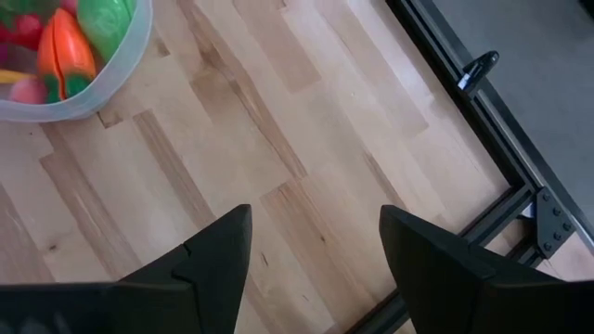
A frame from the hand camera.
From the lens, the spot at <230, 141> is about 12 in away.
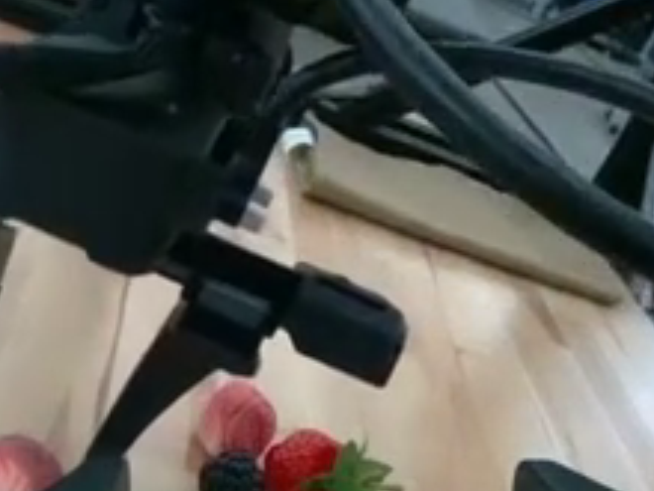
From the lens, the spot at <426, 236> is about 26 in away.
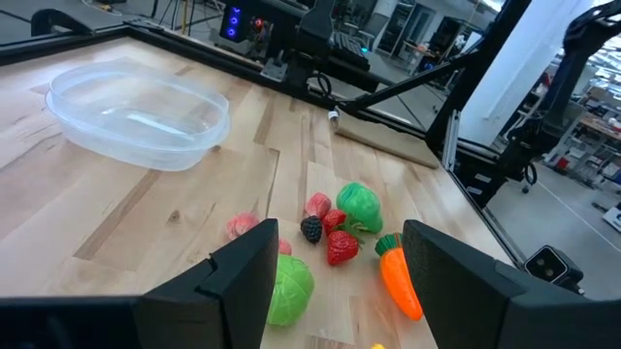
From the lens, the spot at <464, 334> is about 3 in away.
